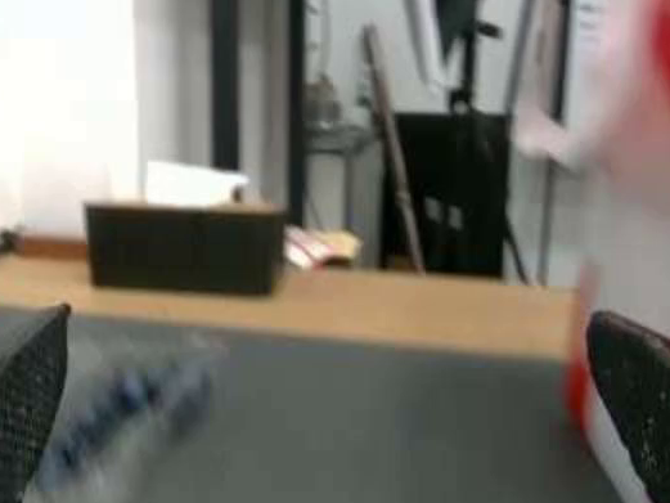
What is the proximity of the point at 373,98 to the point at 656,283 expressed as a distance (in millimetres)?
2514

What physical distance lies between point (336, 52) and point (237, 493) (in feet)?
8.53

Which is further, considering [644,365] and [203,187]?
[203,187]

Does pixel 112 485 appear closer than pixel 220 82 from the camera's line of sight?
Yes

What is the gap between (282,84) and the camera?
142.4cm

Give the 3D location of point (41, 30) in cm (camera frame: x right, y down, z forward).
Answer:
(-42.2, -23.8, 87.6)

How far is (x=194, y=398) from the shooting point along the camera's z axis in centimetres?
45.4

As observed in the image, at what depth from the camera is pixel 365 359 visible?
0.56m

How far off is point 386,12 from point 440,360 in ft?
7.91

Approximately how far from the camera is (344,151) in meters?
1.91

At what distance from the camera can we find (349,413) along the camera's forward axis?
467 millimetres

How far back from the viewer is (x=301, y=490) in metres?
0.37

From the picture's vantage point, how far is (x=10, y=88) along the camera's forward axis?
0.90 m

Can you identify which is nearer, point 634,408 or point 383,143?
point 634,408

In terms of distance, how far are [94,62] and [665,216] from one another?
745 millimetres

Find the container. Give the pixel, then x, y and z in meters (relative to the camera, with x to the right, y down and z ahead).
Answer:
(124, 417), at (-0.149, 0.088, 0.425)

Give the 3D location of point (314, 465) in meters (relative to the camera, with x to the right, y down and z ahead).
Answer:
(-0.014, 0.103, 0.396)

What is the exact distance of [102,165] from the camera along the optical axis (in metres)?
0.85
